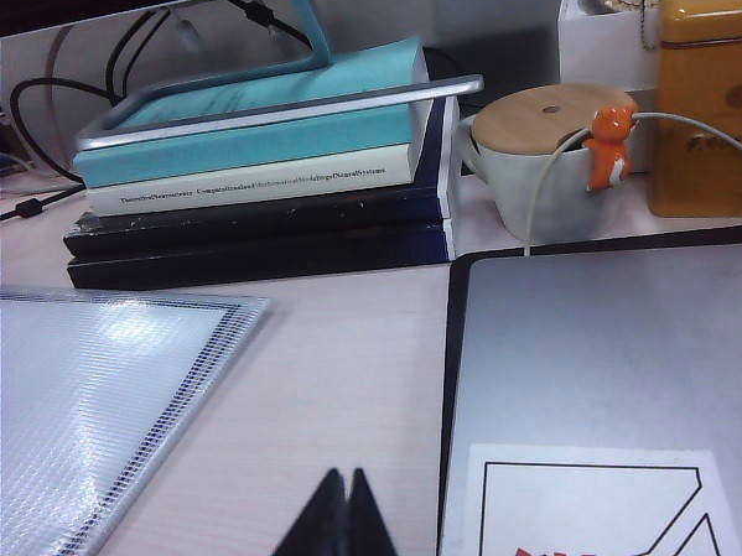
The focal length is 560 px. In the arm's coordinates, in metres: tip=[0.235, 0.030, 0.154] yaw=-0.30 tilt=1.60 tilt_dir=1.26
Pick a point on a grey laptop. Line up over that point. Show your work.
Grey laptop: at (619, 358)
Where the gripper would land: below the image
Error right in the image ≈ 0.086 m
Error up in the image ≈ 0.136 m
Image right, in the arm's axes = (cos(yaw), sin(yaw)) = (cos(-0.30), sin(-0.30)) = (0.955, -0.296)
Image up, in the arm's axes = (-sin(yaw), cos(yaw)) = (0.296, 0.955)
Move = error right × image right + error up × image up = 0.086 × (0.955, -0.296) + 0.136 × (0.296, 0.955) = (0.122, 0.104) m
New position = tip + move = (0.235, 0.030) + (0.122, 0.104) = (0.357, 0.134) m
Length of the move = √(0.122² + 0.104²) = 0.160 m
Lined up already (within 0.02 m)? 0.160 ≥ 0.02, so no
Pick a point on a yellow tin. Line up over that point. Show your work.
Yellow tin: at (725, 99)
Where the gripper would land: below the image
Error right in the image ≈ 0.186 m
Error up in the image ≈ 0.270 m
Image right, in the arm's axes = (cos(yaw), sin(yaw)) = (cos(-0.30), sin(-0.30)) = (0.955, -0.296)
Image up, in the arm's axes = (-sin(yaw), cos(yaw)) = (0.296, 0.955)
Move = error right × image right + error up × image up = 0.186 × (0.955, -0.296) + 0.270 × (0.296, 0.955) = (0.258, 0.203) m
New position = tip + move = (0.235, 0.030) + (0.258, 0.203) = (0.493, 0.233) m
Length of the move = √(0.258² + 0.203²) = 0.328 m
Lined up already (within 0.02 m)? 0.328 ≥ 0.02, so no
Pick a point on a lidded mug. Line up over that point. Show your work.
Lidded mug: at (565, 199)
Where the gripper would land: below the image
Error right in the image ≈ 0.090 m
Error up in the image ≈ 0.259 m
Image right, in the arm's axes = (cos(yaw), sin(yaw)) = (cos(-0.30), sin(-0.30)) = (0.955, -0.296)
Image up, in the arm's axes = (-sin(yaw), cos(yaw)) = (0.296, 0.955)
Move = error right × image right + error up × image up = 0.090 × (0.955, -0.296) + 0.259 × (0.296, 0.955) = (0.163, 0.221) m
New position = tip + move = (0.235, 0.030) + (0.163, 0.221) = (0.398, 0.251) m
Length of the move = √(0.163² + 0.221²) = 0.275 m
Lined up already (within 0.02 m)? 0.275 ≥ 0.02, so no
